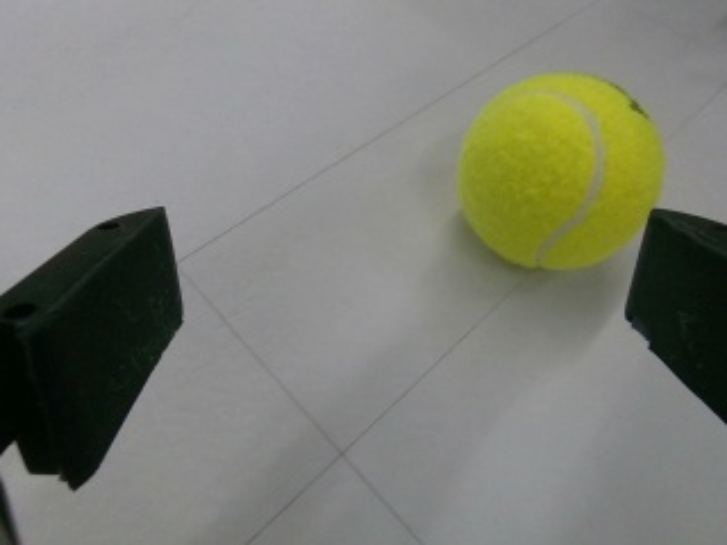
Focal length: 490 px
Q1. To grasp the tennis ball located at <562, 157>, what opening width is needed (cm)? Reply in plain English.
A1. The tennis ball located at <562, 157> is roughly 6 centimeters across.

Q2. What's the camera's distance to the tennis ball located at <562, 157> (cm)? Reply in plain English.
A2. In this image, the depth of the tennis ball located at <562, 157> is roughly 14 centimeters.

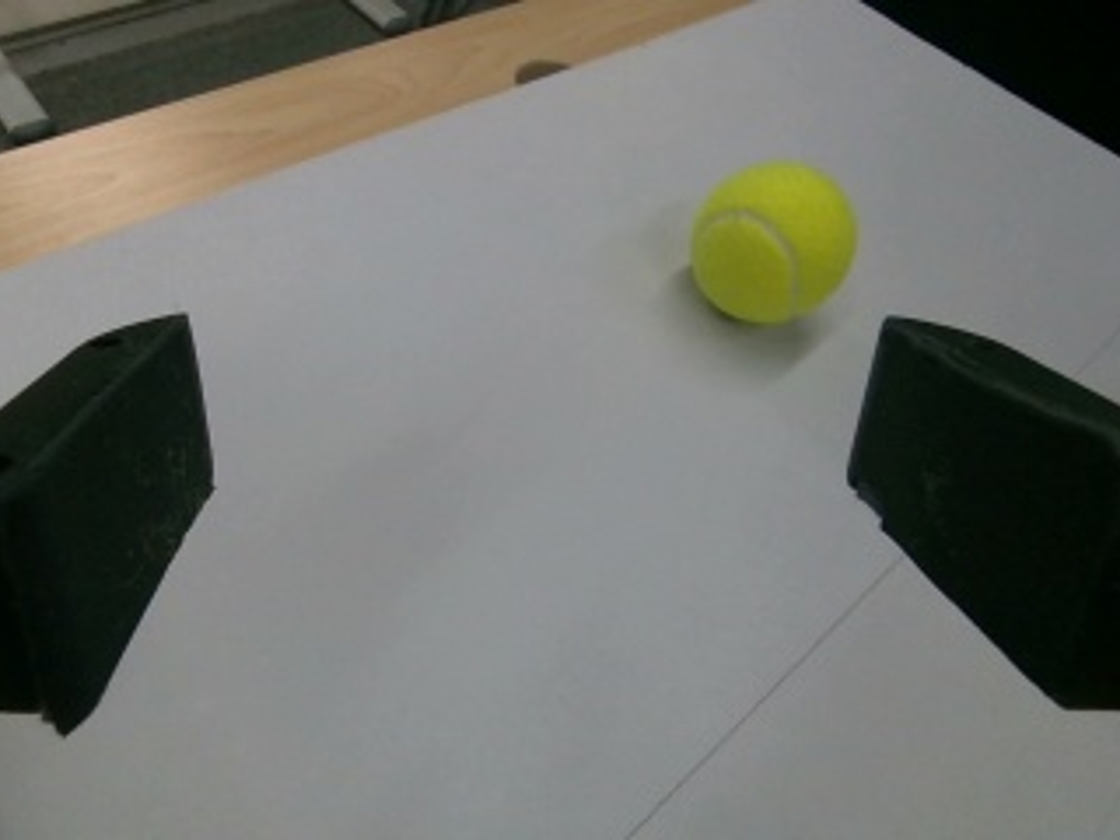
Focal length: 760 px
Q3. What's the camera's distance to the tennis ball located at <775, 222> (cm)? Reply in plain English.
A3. In this image, the depth of the tennis ball located at <775, 222> is roughly 29 centimeters.

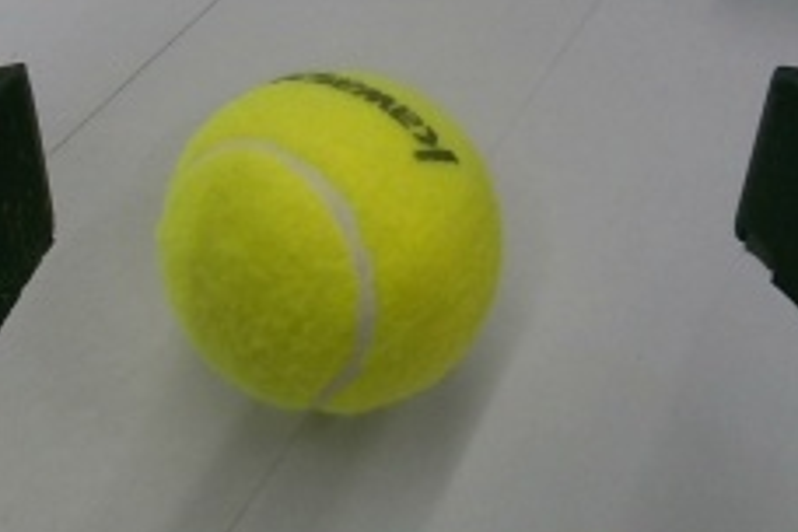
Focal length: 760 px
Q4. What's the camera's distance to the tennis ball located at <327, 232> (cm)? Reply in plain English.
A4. In this image, the depth of the tennis ball located at <327, 232> is roughly 12 centimeters.

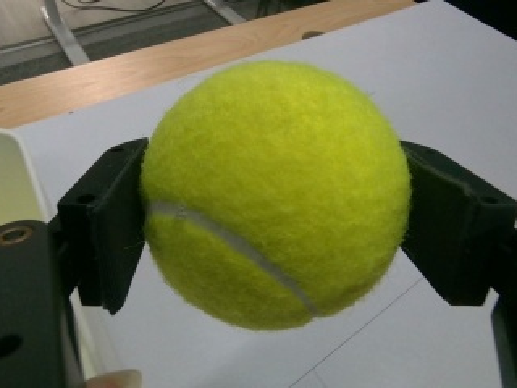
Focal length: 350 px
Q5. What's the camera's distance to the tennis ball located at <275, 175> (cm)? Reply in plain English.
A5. In this image, the depth of the tennis ball located at <275, 175> is roughly 7 centimeters.

